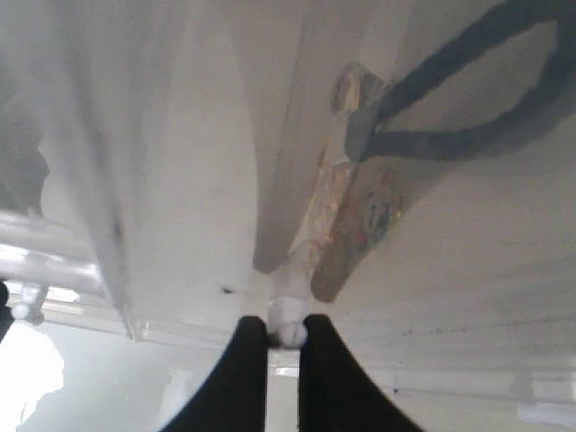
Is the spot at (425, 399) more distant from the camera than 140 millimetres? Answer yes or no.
yes
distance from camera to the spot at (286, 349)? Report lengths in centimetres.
9.9
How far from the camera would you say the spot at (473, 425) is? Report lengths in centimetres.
23.1
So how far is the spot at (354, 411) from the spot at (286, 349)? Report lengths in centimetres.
2.4
